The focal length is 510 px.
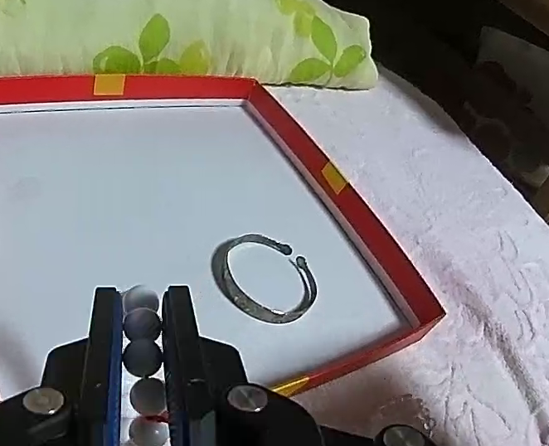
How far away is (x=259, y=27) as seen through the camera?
47.1 cm

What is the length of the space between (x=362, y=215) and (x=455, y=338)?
11.6cm

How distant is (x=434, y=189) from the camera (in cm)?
50.8

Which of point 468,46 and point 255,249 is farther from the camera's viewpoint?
point 468,46

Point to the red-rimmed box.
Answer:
(362, 220)

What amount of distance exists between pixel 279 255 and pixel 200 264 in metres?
0.057

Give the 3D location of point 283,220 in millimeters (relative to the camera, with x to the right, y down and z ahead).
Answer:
(6, -2, 360)

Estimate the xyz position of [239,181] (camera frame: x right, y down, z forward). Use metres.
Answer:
(-0.026, -0.030, 0.372)

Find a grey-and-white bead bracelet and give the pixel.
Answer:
(145, 390)

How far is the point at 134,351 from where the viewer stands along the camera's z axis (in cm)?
11.3

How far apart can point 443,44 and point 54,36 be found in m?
0.832

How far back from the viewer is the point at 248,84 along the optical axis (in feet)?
1.461

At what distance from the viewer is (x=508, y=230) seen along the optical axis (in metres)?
0.515

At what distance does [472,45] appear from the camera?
3.059 ft

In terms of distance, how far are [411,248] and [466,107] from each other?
0.638m

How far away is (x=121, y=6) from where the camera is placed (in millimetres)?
380

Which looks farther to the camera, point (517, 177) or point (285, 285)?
point (517, 177)

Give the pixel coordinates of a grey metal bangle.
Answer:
(264, 274)

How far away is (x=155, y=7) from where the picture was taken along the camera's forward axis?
1.303 ft

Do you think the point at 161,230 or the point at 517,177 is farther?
the point at 517,177
